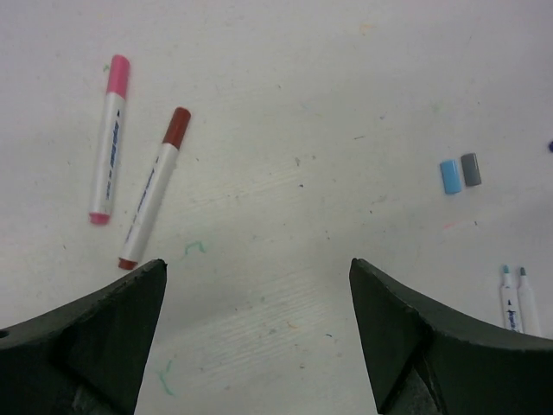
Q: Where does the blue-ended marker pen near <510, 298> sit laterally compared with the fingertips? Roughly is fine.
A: Right by 23 centimetres
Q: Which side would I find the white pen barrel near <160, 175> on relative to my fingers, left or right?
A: Left
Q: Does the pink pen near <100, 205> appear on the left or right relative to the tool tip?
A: Left
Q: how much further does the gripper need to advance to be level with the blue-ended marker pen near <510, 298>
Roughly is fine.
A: 7 centimetres
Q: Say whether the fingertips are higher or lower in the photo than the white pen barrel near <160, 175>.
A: Lower
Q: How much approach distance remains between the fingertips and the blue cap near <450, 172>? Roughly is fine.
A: 15 centimetres
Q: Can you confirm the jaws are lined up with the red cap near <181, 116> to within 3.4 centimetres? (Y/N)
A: N
